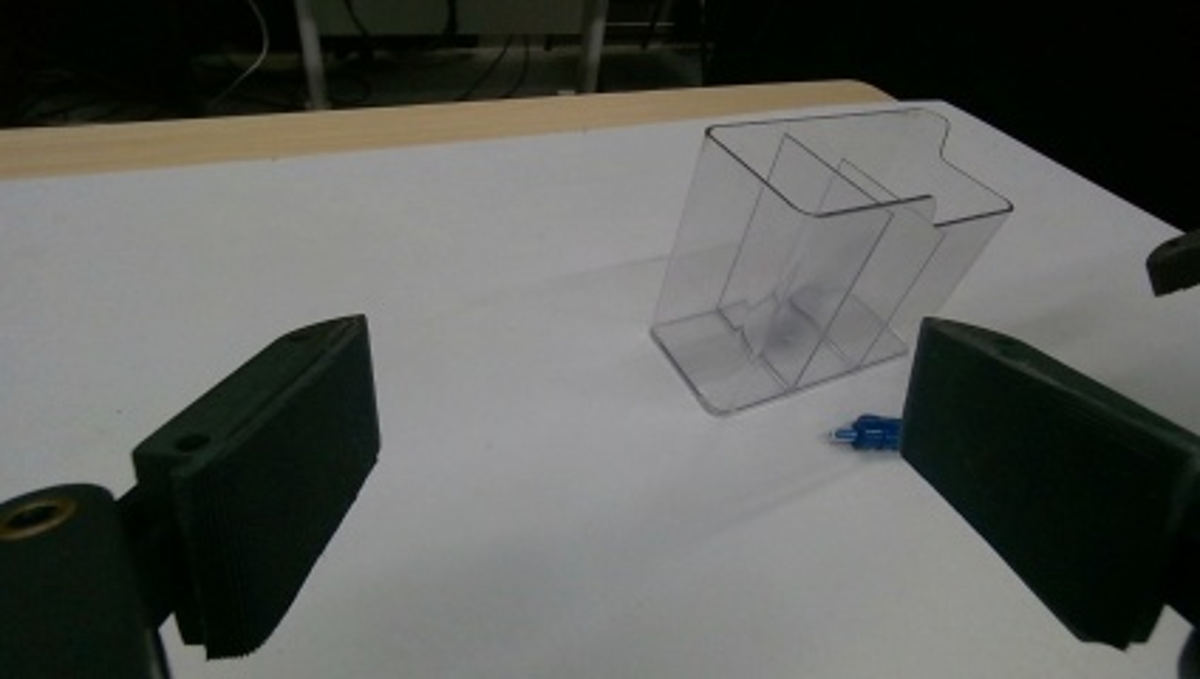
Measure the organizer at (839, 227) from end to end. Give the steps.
True size ≈ 13.0 cm
Opposite edges: (669, 273), (982, 245)
Size in pixels = √((982 − 669)² + (273 − 245)²) = 314 px
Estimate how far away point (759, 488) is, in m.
0.237
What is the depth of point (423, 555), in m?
0.198
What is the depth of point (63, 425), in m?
0.212
